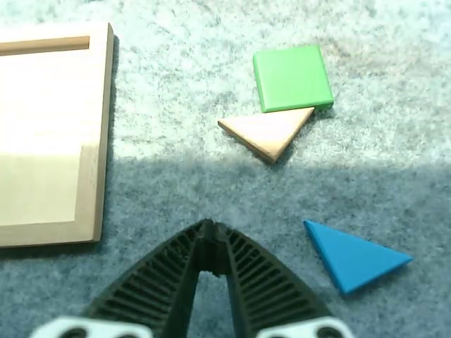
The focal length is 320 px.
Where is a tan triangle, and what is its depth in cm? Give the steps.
Position in the image: (271, 133)
Opposite edges: (265, 113), (271, 163)
Apparent size = sqrt((271 - 265)^2 + (163 - 113)^2) = 50 px
Physical size: about 2.5 cm
Depth = focal length * physical size / apparent size = 320 * 2.5 / 50 = 16.0 cm
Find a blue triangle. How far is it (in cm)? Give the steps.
Position in the image: (352, 257)
Opposite edges: (339, 290), (358, 237)
Apparent size = sqrt((358 - 339)^2 + (290 - 237)^2) = 56 px
Physical size: about 2.4 cm
Depth = focal length * physical size / apparent size = 320 * 2.4 / 56 = 13.7 cm
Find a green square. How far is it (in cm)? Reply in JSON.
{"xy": [292, 78], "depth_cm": 16.2}
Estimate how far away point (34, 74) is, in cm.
17.7
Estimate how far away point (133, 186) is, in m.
0.159
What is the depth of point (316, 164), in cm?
15.8
